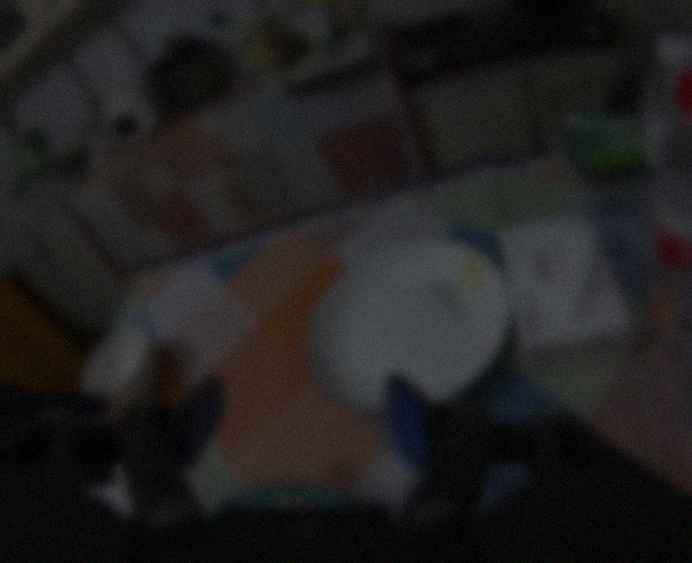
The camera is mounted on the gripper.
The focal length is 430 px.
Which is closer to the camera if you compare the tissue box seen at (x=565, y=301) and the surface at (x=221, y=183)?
the tissue box seen at (x=565, y=301)
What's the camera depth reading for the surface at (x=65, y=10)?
1080 mm
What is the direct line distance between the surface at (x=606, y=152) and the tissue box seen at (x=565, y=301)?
167 mm
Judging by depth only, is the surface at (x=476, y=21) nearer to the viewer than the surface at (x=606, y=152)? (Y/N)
N
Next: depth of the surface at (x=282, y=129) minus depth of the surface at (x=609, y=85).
873 mm
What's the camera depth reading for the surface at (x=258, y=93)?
1257 mm
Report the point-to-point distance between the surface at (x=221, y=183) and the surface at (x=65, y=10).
895 mm
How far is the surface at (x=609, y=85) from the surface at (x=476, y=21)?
1001 mm
